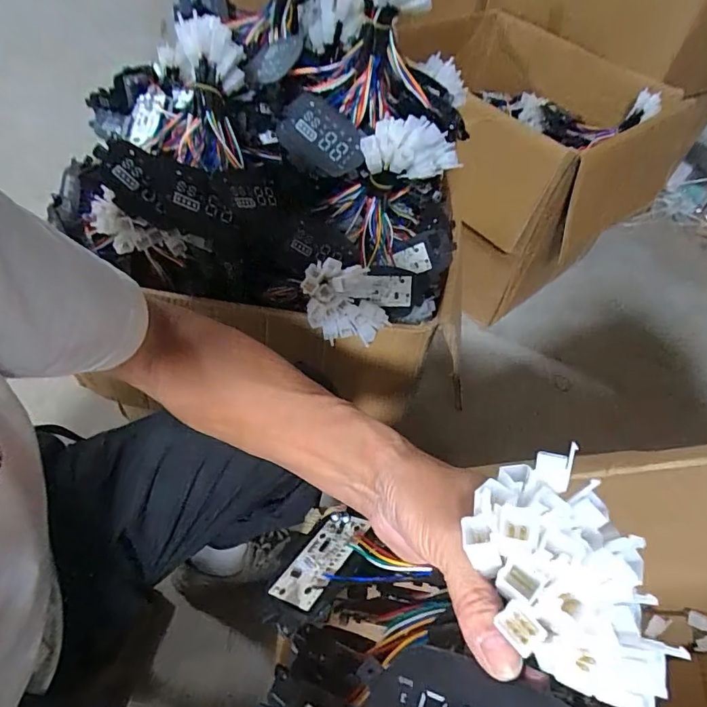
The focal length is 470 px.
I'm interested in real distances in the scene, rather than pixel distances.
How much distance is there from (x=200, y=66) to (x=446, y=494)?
1.797 ft

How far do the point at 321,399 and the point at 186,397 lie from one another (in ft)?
0.38

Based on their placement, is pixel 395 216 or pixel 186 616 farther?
pixel 186 616

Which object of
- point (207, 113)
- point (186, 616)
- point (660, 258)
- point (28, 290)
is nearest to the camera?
point (28, 290)

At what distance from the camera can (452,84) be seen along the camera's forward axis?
0.70m

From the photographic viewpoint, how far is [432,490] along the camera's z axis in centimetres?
26.8

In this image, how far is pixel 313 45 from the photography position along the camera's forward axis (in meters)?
0.67

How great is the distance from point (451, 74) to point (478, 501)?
658mm

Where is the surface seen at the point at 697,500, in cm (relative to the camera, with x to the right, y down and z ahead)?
(36.8, 15.7, 50.1)

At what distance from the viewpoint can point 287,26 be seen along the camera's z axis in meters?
0.66

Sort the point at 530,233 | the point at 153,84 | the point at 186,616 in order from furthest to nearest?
1. the point at 530,233
2. the point at 186,616
3. the point at 153,84

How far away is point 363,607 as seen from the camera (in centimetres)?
32.7

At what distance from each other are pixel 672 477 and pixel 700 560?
16.5 centimetres

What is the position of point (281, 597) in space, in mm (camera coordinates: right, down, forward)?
(-50, 168, 323)

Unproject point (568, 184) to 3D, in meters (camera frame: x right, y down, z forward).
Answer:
(0.388, -0.304, 0.845)

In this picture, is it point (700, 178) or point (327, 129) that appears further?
point (700, 178)

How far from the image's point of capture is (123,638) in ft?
1.57

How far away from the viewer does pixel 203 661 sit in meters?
0.72

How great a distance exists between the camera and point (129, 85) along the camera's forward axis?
0.66 metres

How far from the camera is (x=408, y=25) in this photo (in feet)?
3.85

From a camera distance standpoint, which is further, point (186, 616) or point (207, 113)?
point (186, 616)

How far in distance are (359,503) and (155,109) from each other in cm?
57.4

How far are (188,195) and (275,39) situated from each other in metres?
0.33
